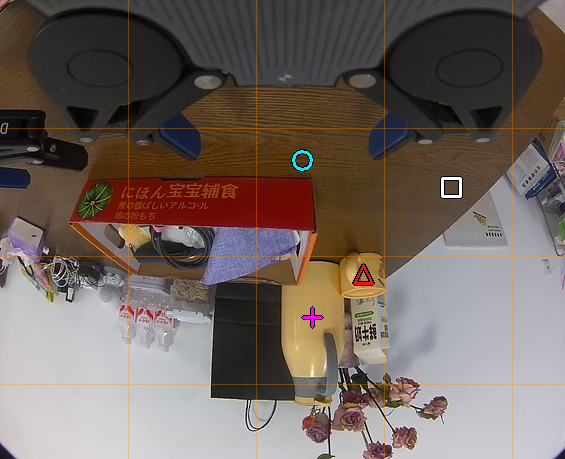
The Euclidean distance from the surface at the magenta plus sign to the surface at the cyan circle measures 344 mm.
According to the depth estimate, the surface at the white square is 319 mm from the camera.
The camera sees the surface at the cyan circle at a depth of 287 mm.
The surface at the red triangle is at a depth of 494 mm.
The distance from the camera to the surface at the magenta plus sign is 508 mm.
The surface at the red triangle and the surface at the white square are 246 mm apart.
